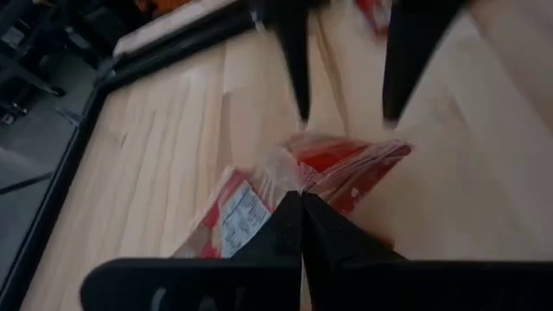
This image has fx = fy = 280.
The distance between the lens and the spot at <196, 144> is 33.7 cm.
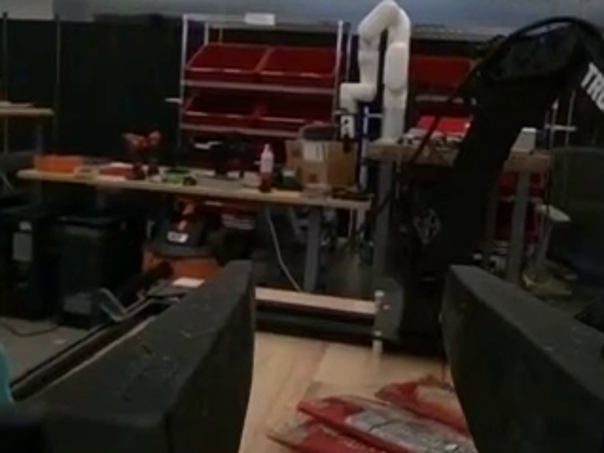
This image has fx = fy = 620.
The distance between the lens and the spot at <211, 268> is 314.0 cm.
